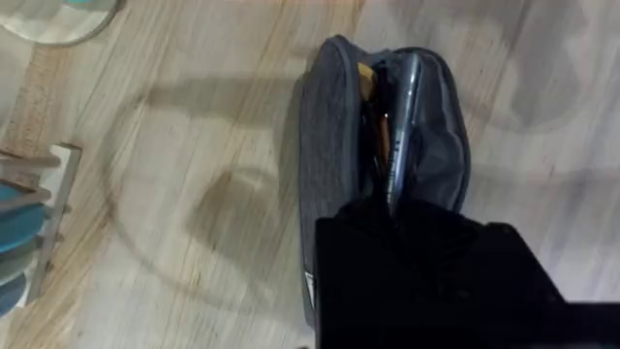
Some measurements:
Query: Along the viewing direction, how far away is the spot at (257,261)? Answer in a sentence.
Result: The range from the camera to the spot at (257,261) is 0.298 metres.
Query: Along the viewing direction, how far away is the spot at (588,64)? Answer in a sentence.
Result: The range from the camera to the spot at (588,64) is 0.314 metres.
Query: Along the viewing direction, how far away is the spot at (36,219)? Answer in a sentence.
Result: The range from the camera to the spot at (36,219) is 0.238 metres.
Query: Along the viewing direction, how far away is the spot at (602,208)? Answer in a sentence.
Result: The range from the camera to the spot at (602,208) is 0.327 metres.
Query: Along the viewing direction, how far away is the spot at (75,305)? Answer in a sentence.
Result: The range from the camera to the spot at (75,305) is 0.285 metres.
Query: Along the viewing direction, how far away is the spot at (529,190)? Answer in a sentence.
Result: The range from the camera to the spot at (529,190) is 0.318 metres.
